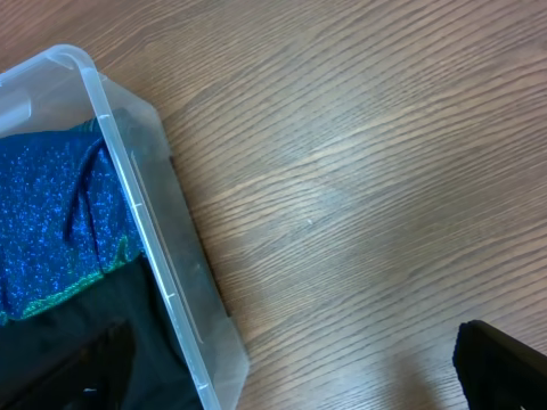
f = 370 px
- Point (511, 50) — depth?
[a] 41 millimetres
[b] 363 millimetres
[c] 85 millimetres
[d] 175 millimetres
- [b] 363 millimetres
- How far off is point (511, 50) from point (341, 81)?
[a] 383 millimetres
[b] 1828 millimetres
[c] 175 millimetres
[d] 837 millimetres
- [c] 175 millimetres
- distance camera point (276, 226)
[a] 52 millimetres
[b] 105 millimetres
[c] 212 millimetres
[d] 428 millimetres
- [d] 428 millimetres
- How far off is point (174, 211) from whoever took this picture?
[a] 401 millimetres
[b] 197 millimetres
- [a] 401 millimetres
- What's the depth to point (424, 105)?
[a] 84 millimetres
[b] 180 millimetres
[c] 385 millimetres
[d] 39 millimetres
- [c] 385 millimetres
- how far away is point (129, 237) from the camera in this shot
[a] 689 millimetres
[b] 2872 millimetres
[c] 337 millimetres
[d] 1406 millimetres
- [c] 337 millimetres
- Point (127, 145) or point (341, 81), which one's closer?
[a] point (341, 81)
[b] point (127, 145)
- [b] point (127, 145)
